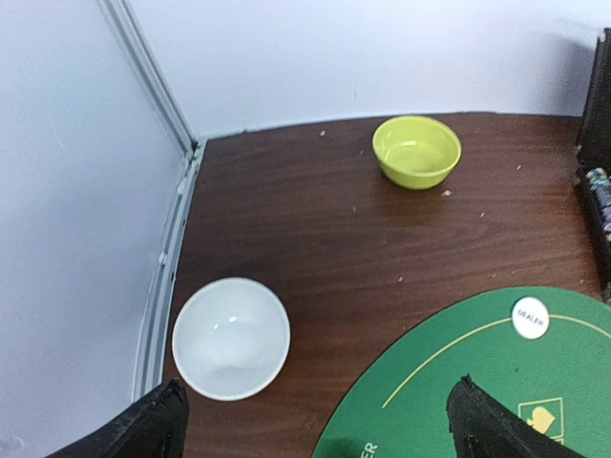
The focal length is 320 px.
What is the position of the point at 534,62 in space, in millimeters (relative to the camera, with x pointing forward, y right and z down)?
(394, 366, -294)

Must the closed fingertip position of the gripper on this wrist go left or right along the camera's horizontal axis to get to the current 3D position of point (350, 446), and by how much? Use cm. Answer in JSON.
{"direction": "right", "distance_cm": 3.3}

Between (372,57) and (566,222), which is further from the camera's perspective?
(372,57)

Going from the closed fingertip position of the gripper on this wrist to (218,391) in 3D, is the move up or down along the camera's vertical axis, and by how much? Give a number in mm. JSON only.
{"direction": "down", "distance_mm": 85}

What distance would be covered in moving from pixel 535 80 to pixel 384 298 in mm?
464

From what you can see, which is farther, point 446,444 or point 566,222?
point 566,222

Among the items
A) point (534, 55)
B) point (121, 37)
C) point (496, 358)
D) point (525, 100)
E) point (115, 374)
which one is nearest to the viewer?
point (496, 358)

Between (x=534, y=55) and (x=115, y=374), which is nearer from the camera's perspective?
(x=115, y=374)

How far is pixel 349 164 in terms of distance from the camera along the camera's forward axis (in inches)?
17.48

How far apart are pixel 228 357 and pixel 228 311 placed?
0.160ft

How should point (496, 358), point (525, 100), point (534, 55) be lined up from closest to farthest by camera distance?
point (496, 358) → point (534, 55) → point (525, 100)

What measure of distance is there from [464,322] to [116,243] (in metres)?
0.42

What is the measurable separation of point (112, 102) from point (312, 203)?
1.021ft

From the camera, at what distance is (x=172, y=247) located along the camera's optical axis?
0.43 m

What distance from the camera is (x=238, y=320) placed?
329mm

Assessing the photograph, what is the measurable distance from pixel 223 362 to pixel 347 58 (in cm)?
43.8

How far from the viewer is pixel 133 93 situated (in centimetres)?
39.5

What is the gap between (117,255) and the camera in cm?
36.0

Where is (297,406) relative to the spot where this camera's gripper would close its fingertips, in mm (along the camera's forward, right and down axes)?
(194, -18, 114)

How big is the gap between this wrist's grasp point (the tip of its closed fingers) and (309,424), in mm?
223

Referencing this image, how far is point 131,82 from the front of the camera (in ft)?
1.27

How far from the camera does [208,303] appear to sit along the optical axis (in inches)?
12.21

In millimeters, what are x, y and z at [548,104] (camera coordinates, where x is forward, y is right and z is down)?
(452, 434, -249)

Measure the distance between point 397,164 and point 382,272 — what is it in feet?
0.52

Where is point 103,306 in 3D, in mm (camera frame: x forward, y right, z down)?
(321, -252, 81)

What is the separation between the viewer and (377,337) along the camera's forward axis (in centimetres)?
31.4

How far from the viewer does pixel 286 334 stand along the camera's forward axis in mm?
273
